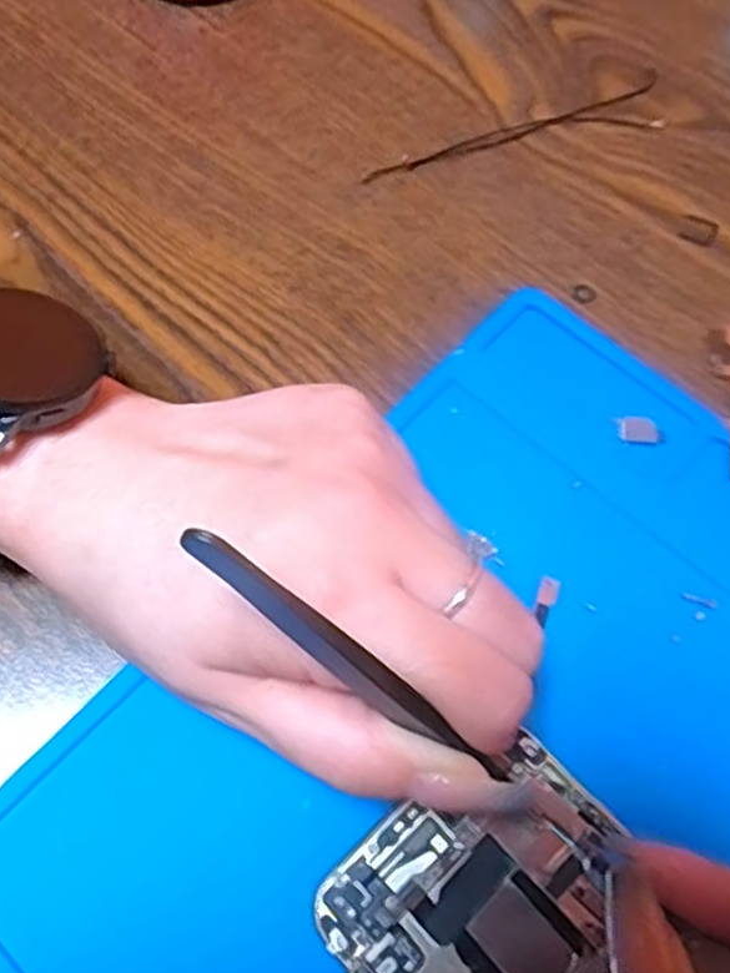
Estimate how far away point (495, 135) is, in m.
0.272
